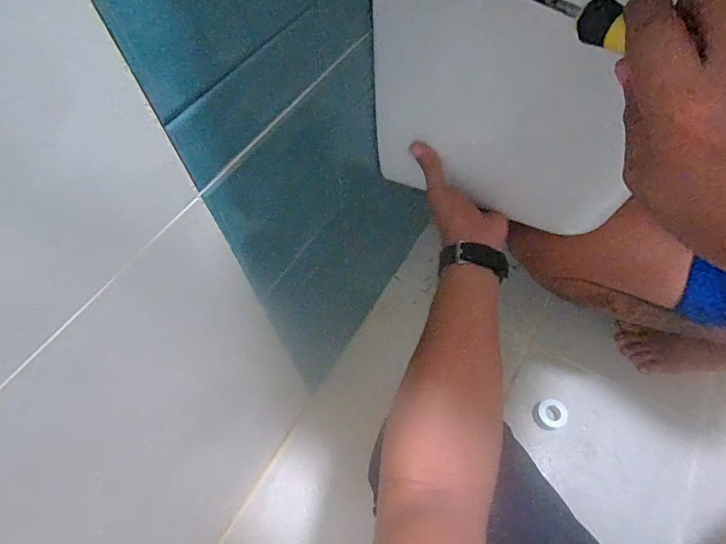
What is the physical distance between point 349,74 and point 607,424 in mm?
720

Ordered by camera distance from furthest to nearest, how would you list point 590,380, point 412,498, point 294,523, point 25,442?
point 590,380 > point 294,523 > point 25,442 > point 412,498

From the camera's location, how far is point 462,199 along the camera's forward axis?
18.51 inches

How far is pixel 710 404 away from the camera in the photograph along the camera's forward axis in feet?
2.357

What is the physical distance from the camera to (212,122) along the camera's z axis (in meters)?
0.267

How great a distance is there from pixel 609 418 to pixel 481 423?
516 millimetres

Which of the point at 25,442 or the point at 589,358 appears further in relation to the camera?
the point at 589,358

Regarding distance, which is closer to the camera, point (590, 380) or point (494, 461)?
point (494, 461)

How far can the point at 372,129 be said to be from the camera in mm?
476

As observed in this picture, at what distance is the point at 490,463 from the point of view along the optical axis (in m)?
0.347

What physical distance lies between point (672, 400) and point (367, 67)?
774mm

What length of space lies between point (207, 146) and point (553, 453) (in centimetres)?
71.8

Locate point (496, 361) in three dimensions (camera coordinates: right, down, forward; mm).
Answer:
(127, 86, 394)

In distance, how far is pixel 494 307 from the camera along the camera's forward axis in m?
0.414

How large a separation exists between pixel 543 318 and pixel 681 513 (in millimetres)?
366

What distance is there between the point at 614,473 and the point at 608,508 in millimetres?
59

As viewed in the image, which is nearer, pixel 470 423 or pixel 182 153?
pixel 182 153

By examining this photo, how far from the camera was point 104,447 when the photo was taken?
597 millimetres

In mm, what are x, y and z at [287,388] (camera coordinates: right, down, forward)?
(-137, 210, 743)

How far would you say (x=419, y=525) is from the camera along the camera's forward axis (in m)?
0.280

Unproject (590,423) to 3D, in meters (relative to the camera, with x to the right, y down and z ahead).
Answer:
(0.401, 0.268, 0.726)

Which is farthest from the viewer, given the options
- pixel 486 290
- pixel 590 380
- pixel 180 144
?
pixel 590 380

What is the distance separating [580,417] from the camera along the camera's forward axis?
0.732 metres
